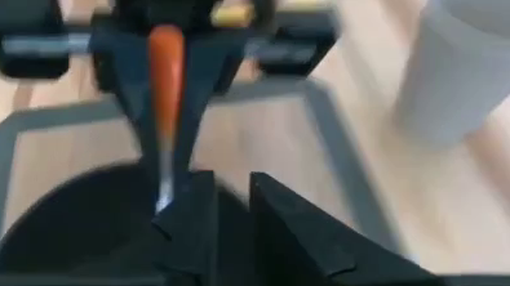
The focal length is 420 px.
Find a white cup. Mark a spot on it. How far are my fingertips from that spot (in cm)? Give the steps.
Where the fingertips would meet: at (234, 187), depth: about 10.9 cm
White cup: at (495, 23), depth: about 28.8 cm
Forward = object depth - fingertip depth = 28.8 - 10.9 = 17.9 cm
Right of the fingertips: about 19.9 cm
Down from the fingertips: about -8.3 cm
Distance = sqrt(forward^2 + right^2 + down^2) = sqrt(17.9^2 + 19.9^2 + (-8.3)^2) = 28.0 cm
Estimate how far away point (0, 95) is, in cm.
37.3
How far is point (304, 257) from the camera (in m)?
0.067
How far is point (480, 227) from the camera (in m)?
0.277
